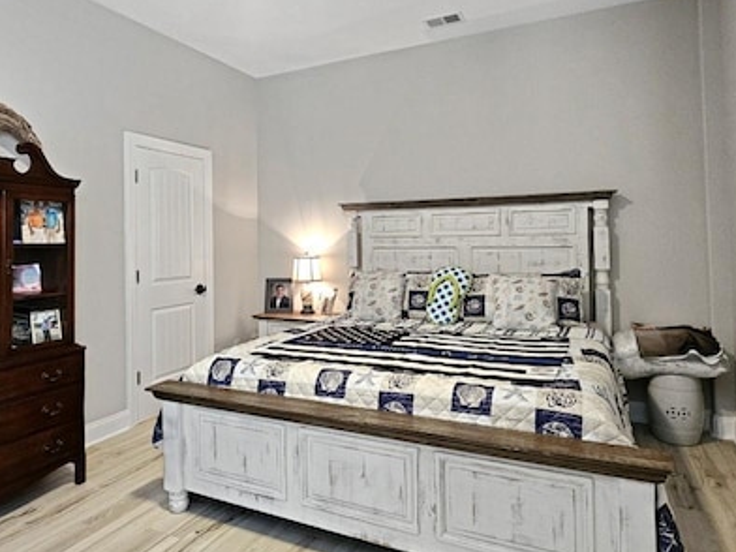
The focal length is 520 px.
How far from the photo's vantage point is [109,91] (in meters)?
3.44

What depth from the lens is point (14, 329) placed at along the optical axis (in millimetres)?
2658

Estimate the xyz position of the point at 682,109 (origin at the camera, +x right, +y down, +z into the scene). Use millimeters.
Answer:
(2102, -1125, 3468)

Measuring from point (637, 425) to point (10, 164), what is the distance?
4067 mm

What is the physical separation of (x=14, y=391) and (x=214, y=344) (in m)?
1.95

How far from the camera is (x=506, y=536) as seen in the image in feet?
6.40

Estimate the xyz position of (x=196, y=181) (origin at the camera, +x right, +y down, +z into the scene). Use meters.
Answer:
(-1.41, -0.79, 4.21)

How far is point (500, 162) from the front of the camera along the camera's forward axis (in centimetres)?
400

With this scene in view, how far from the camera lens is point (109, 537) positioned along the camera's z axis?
2399 mm

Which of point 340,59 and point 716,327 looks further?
point 340,59

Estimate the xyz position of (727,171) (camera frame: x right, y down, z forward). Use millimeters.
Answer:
(2211, -655, 3230)

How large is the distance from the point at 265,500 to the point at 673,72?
3.61 m

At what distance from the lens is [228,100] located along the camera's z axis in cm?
454

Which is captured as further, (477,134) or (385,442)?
(477,134)

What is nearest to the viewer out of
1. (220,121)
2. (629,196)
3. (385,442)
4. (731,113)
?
(385,442)

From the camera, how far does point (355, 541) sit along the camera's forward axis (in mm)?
2389

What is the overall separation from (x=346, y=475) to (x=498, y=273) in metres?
2.20

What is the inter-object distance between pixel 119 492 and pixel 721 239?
3.80 metres

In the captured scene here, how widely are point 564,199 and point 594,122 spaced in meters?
0.59

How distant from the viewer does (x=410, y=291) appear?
12.8 feet

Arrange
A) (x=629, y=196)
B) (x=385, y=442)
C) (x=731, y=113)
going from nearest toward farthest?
(x=385, y=442) → (x=731, y=113) → (x=629, y=196)

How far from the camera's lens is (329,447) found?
2.25 m

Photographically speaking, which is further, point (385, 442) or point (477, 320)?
point (477, 320)
